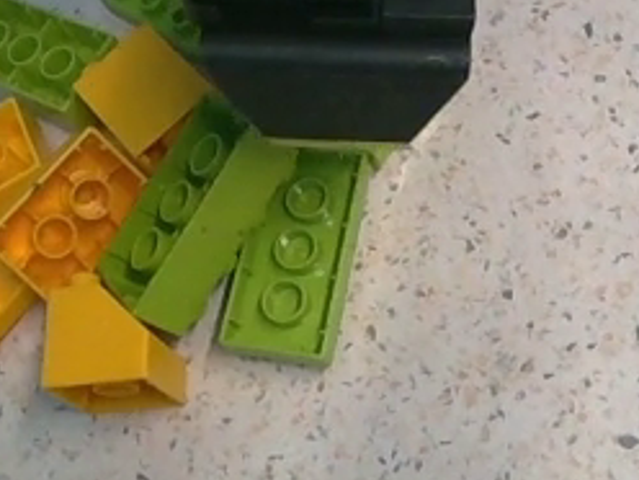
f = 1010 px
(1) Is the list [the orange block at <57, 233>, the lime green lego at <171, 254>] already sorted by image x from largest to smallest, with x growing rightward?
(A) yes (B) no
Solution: B
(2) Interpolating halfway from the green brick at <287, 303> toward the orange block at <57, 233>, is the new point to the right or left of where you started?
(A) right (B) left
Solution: B
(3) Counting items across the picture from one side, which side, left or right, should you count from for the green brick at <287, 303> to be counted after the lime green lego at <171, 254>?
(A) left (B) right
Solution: A
